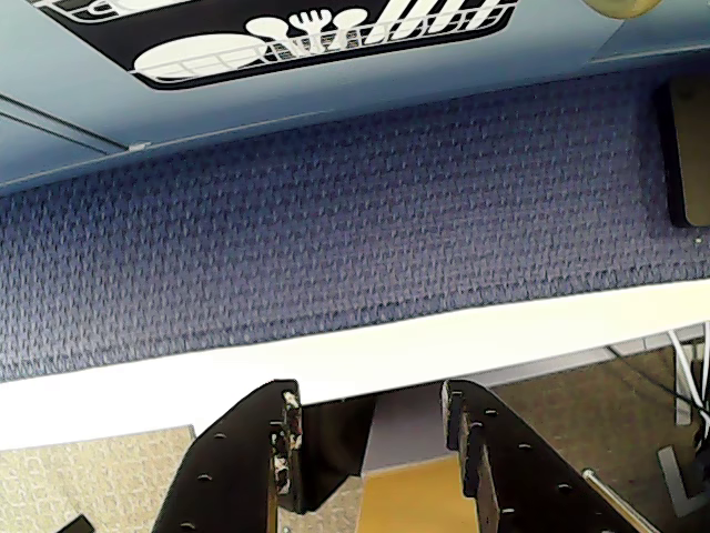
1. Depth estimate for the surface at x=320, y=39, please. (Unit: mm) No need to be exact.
223
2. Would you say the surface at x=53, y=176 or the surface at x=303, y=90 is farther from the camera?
surface at x=53, y=176
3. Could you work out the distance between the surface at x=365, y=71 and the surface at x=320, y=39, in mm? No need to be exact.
43
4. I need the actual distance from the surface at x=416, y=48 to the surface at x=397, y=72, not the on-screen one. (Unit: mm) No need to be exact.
26
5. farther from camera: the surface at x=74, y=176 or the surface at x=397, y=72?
surface at x=74, y=176
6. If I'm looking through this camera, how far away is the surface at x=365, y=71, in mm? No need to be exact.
264
